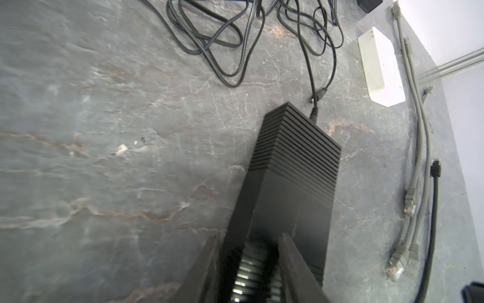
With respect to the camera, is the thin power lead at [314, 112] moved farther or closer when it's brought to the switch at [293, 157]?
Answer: Closer
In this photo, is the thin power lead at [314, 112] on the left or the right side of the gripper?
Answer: Right
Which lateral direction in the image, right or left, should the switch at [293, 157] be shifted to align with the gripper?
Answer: Left
